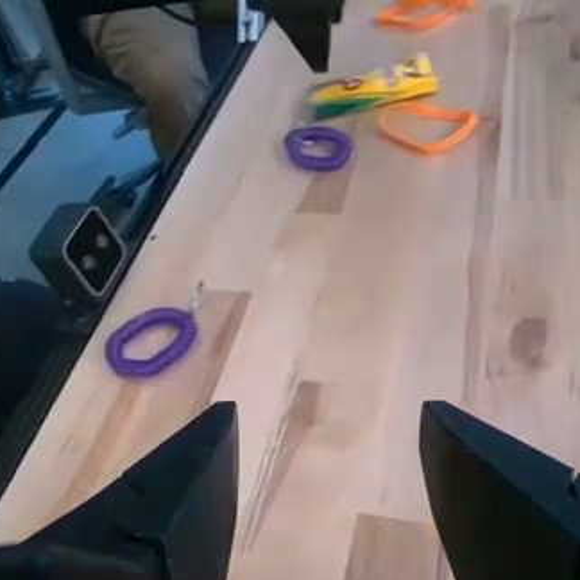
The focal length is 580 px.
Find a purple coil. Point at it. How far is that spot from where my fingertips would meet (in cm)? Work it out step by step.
Where the fingertips would meet: pixel (342, 420), depth ≈ 10.9 cm
Purple coil: pixel (163, 315), depth ≈ 34.6 cm
Ahead = object depth - fingertip depth = 34.6 - 10.9 = 23.7 cm
Right of the fingertips ≈ -8.4 cm
Down from the fingertips ≈ -2.2 cm
Total distance = √(ahead² + right² + down²) = √(23.7² + (-8.4)² + (-2.2)²) = 25.2 cm
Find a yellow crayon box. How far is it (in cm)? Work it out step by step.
Location: (394, 83)
Edge pixels: (312, 106), (431, 72)
Size in pixels = √((431 - 312)² + (106 - 72)²) = 124 px
True size ≈ 9.2 cm
Depth = focal length · true size / size in pixels = 580 · 9.2 / 124 = 43.0 cm
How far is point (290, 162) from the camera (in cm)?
42.2
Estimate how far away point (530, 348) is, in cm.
28.4
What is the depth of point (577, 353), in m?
0.277
